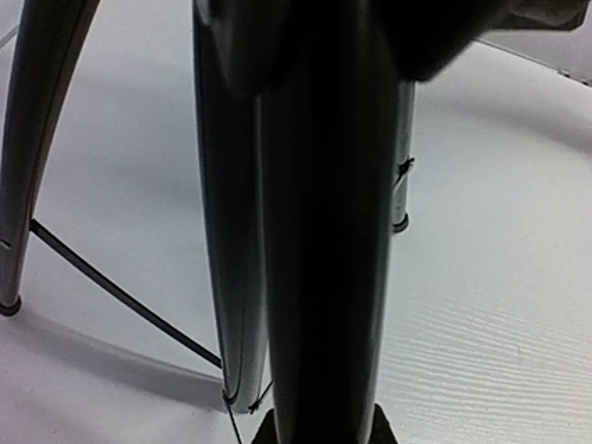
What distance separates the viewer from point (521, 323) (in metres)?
0.317

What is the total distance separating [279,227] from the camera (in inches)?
1.90

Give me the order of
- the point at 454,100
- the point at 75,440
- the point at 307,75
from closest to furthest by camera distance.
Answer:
the point at 307,75 < the point at 75,440 < the point at 454,100

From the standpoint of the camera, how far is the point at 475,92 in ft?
1.506

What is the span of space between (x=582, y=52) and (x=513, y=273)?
0.380 meters

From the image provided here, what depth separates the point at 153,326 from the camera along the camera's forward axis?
0.956ft

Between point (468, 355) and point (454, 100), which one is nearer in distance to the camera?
point (468, 355)

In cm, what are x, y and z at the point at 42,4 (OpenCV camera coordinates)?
(-4.5, -3.7, 6.9)

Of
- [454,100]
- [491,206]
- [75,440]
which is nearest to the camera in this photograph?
[75,440]

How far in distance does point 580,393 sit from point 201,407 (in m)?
0.262

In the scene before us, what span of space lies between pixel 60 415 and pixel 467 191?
0.348 meters

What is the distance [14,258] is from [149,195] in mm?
177

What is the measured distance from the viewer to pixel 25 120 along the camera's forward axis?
101 millimetres

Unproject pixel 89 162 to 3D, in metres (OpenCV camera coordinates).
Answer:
(-0.166, -0.046, 0.356)

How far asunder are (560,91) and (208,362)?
0.485 meters

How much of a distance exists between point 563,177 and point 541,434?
250 millimetres

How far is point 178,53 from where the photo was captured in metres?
0.440

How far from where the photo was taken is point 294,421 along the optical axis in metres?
0.064

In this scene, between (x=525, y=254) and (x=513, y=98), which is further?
(x=513, y=98)

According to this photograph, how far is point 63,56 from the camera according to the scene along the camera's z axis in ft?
0.280

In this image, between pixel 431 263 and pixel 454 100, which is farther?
pixel 454 100

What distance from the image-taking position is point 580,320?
0.321 m

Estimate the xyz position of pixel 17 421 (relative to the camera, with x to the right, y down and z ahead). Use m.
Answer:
(-0.173, 0.126, 0.243)
